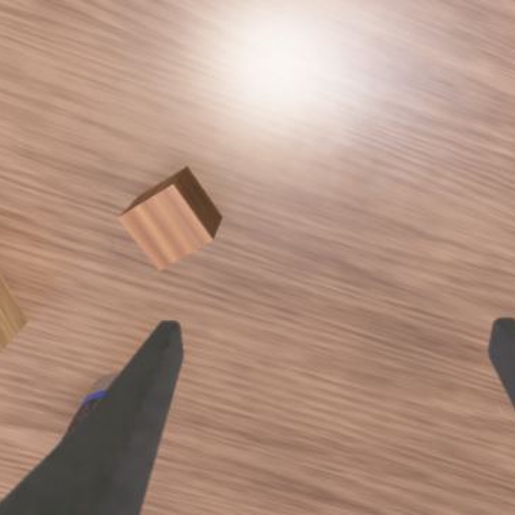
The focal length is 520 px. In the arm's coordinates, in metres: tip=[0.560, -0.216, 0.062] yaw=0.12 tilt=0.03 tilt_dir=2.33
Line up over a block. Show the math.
Block: at (172, 219)
Going straight down, the gripper lands at: (320, 192)
Error right in the picture ≈ -0.063 m
Error up in the picture ≈ -0.002 m
Picture right, in the arm's axes = (cos(yaw), sin(yaw)) = (cos(0.12), sin(0.12)) = (0.993, 0.120)
Picture up, in the arm's axes = (-sin(yaw), cos(yaw)) = (-0.120, 0.993)
Move = error right * picture right + error up * picture up = -0.063 * (0.993, 0.120) + (-0.002) * (-0.120, 0.993) = (-0.062, -0.010) m
New position = tip + move = (0.560, -0.216) + (-0.062, -0.010) = (0.498, -0.226) m
Distance to move = sqrt((-0.062)^2 + (-0.010)^2) = 0.063 m
Lined up already (within 0.02 m)? 0.063 >= 0.02, so no
